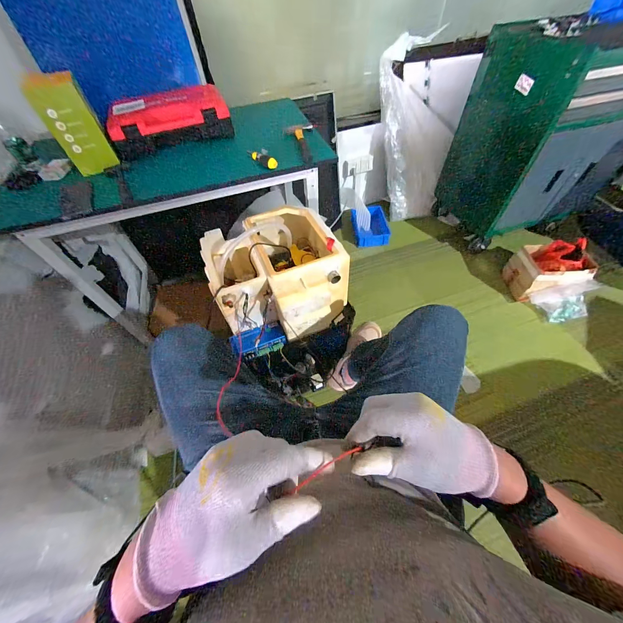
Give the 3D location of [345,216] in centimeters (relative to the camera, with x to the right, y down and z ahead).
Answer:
(21.8, -59.8, 169.3)

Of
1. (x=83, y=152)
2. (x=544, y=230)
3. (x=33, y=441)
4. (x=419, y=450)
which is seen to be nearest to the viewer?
(x=419, y=450)

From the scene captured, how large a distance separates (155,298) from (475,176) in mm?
1749

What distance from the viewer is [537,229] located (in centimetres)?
149.0

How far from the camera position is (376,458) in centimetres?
23.7

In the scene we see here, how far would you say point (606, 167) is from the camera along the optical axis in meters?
1.32

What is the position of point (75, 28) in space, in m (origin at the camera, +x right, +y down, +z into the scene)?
(-0.736, -0.884, 0.838)

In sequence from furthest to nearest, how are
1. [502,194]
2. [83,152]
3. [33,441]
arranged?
[502,194] > [83,152] > [33,441]

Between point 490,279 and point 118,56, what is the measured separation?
74.37 inches

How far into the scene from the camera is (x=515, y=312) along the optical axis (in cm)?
132.5

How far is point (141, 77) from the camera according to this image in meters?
0.97

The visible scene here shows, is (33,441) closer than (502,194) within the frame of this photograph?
Yes

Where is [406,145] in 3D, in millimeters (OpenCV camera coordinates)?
(527, -923, 1492)

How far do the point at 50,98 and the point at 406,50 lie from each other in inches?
59.31

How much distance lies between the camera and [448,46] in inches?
52.10

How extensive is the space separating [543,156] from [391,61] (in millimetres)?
886

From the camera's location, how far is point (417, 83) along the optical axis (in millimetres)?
1428

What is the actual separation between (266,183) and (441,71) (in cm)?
128.1

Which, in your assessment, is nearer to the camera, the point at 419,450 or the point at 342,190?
the point at 419,450

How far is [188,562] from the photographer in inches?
7.18

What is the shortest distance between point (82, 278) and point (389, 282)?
1255 millimetres

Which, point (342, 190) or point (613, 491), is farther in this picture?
point (342, 190)

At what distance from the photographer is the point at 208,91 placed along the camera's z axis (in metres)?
0.87
